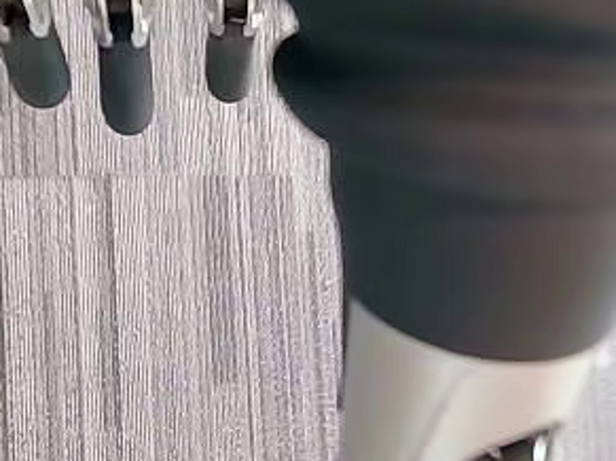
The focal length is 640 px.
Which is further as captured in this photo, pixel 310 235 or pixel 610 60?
pixel 310 235

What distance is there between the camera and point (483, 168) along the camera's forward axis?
2.38 inches

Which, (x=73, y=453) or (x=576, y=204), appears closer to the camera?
(x=576, y=204)

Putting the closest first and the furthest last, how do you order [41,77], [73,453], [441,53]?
1. [441,53]
2. [41,77]
3. [73,453]

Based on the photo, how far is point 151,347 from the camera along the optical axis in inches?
25.11

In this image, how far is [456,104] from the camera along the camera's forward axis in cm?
5.8

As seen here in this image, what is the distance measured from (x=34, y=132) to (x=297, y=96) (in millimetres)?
581

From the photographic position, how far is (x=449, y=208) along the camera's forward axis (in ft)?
0.206

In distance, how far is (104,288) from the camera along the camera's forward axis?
0.613 m

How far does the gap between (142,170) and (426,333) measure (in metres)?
0.605

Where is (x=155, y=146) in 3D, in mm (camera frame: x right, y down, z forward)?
(-159, -88, 649)

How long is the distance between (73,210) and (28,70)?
47.6 centimetres

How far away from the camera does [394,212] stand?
0.064 metres

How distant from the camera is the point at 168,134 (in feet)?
2.156

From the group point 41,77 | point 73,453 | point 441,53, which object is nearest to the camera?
point 441,53

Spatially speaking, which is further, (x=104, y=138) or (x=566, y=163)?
(x=104, y=138)

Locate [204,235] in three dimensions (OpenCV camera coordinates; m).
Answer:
(-0.112, 0.004, 0.676)

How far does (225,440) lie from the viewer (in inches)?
26.82

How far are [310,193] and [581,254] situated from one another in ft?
2.271

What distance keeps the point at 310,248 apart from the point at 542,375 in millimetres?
682

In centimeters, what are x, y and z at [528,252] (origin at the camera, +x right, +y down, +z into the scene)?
(2.1, 0.2, 6.4)

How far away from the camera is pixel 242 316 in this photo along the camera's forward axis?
699 millimetres

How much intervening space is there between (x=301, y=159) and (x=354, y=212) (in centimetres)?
68.8
